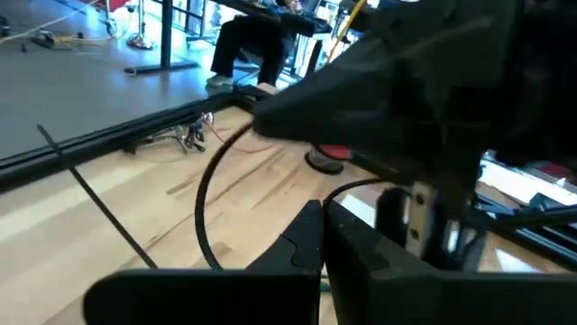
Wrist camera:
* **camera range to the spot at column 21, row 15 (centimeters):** 295.4
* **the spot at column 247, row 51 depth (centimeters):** 244.3
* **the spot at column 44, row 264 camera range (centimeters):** 23.3
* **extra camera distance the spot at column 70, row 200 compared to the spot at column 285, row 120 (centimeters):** 19.3
